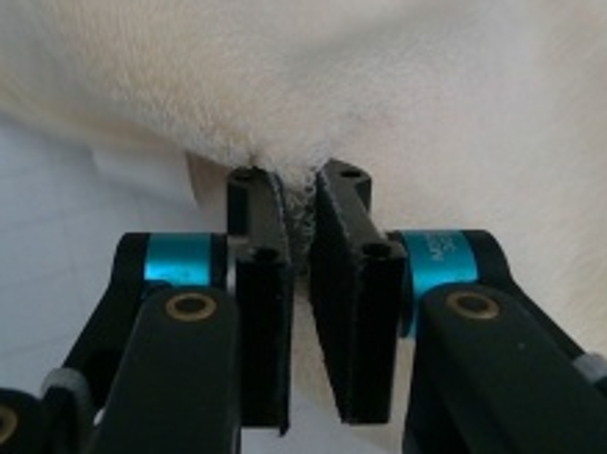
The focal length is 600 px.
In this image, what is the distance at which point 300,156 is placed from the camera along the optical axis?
13.7cm

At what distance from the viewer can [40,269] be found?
0.177 meters

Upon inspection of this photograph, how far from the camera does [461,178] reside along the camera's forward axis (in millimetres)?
211

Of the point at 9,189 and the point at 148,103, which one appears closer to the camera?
the point at 148,103

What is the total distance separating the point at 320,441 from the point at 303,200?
0.078 meters

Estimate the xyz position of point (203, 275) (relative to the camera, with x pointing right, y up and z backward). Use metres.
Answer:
(-0.015, -0.007, -0.086)

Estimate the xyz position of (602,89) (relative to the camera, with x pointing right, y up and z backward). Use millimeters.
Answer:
(116, 54, -249)

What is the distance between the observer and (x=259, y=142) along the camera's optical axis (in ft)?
0.448

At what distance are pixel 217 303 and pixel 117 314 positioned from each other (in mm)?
15

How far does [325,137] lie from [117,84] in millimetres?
55

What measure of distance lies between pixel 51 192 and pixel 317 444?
11.2 cm

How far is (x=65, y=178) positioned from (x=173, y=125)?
66 millimetres

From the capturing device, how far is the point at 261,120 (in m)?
0.141

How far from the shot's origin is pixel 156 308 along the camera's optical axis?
0.069m

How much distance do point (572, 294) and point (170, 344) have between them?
0.176m

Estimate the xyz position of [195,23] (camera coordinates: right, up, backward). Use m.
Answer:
(-0.029, 0.055, -0.156)

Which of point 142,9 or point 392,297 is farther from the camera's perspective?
point 142,9

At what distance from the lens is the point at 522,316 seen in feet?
0.237

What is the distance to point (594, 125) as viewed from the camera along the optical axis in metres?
0.240

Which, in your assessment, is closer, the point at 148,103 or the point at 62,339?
the point at 148,103

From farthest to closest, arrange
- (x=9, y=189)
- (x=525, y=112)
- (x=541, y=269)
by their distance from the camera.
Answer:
1. (x=525, y=112)
2. (x=541, y=269)
3. (x=9, y=189)

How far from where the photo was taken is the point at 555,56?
25.0 cm

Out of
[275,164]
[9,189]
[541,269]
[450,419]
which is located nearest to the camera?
[450,419]
